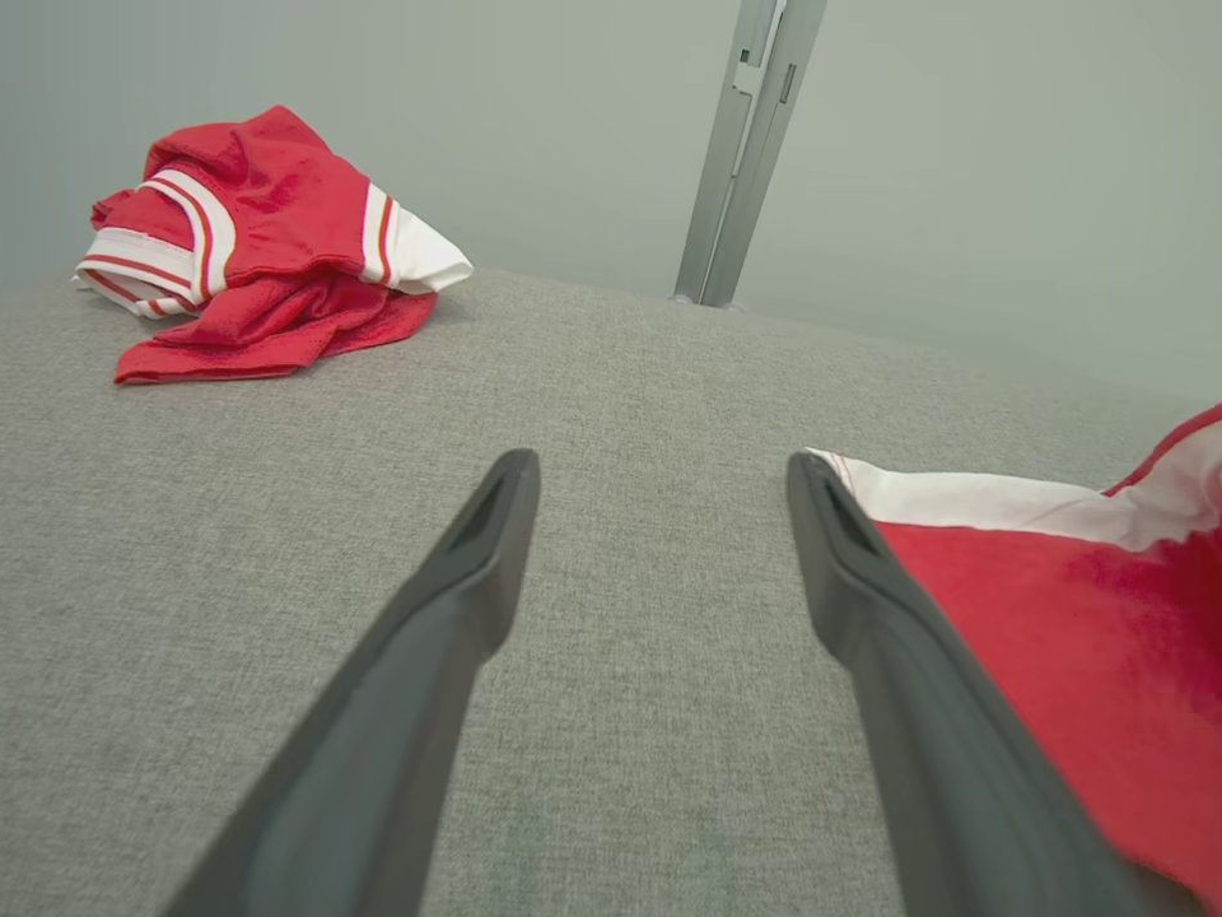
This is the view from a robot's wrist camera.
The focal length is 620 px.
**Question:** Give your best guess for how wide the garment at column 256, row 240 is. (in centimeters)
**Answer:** about 15.1cm

